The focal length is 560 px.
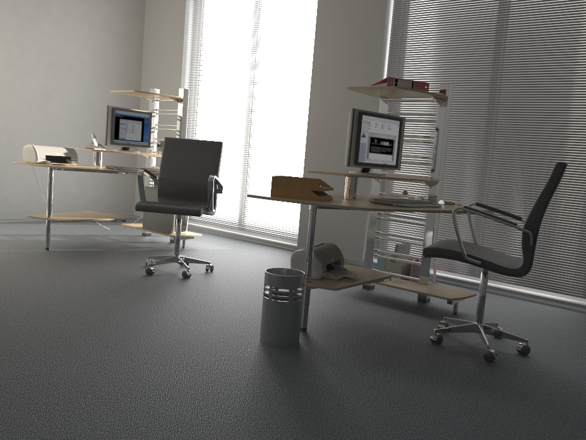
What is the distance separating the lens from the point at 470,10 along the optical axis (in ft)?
15.4

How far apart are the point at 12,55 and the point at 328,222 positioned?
3.86m

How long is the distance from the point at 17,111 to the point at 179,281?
3465 millimetres

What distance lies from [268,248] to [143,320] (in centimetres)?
285

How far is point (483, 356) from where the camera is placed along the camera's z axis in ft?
9.68

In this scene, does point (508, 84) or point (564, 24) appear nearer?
point (564, 24)

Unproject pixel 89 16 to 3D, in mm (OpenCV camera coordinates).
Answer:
(-2423, -2432, 6703)

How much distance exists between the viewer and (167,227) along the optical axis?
17.8 ft

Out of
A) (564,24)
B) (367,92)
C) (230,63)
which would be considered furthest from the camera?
(230,63)

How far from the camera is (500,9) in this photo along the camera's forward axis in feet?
14.9

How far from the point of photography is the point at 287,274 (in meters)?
3.01

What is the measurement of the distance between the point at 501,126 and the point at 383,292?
1691 mm

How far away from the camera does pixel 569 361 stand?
2979 mm

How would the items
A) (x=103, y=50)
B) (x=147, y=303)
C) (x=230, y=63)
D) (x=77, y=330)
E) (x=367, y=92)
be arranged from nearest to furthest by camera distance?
(x=77, y=330) < (x=147, y=303) < (x=367, y=92) < (x=230, y=63) < (x=103, y=50)

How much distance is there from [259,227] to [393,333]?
3230 mm

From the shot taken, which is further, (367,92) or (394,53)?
(394,53)

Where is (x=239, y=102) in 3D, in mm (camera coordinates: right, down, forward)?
(-631, -1377, 6550)

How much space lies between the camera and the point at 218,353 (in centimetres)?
268

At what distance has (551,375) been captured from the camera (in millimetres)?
2745

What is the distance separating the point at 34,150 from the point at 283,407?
12.0 ft

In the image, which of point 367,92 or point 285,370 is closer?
point 285,370

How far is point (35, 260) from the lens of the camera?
4392 mm

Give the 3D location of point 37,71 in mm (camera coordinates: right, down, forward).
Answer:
(-2865, -1661, 6309)
